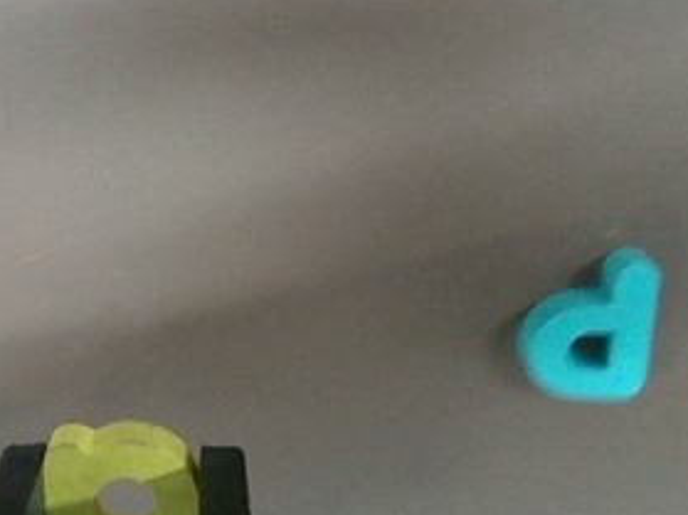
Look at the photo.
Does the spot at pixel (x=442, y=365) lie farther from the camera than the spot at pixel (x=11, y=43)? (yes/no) Yes
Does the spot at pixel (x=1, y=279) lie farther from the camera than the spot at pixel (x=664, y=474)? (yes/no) No
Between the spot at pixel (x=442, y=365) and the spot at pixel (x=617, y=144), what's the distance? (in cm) 6.0
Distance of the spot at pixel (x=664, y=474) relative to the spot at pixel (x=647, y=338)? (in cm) 3.9
